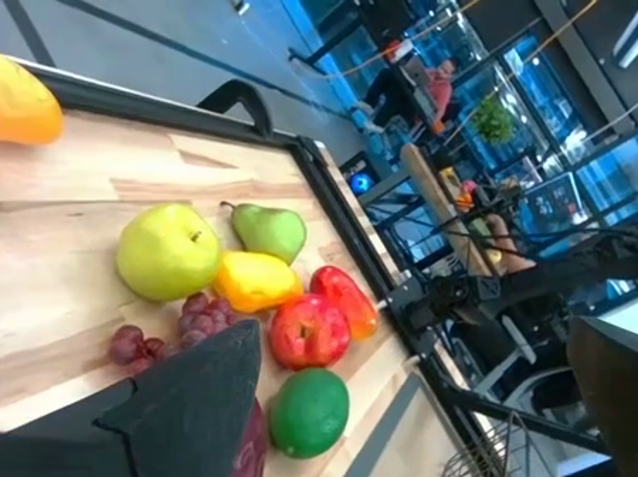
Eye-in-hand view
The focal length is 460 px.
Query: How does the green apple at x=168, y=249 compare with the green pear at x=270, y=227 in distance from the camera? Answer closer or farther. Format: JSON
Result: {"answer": "closer"}
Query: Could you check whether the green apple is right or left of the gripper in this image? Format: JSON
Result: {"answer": "left"}
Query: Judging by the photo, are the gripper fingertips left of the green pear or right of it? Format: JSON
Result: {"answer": "right"}
